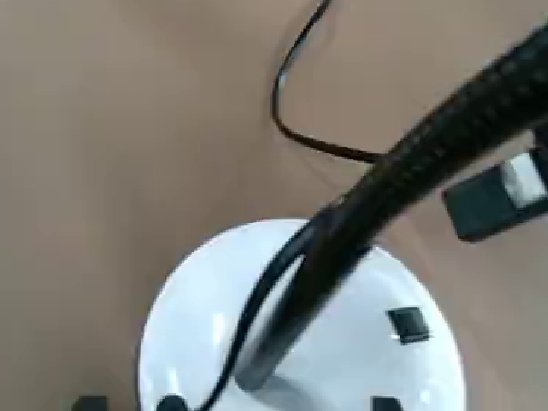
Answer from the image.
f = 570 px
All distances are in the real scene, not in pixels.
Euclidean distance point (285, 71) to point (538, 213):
22.3 centimetres
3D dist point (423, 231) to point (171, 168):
13.6 centimetres
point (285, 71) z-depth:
33.7 centimetres
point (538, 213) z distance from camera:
13.7 centimetres
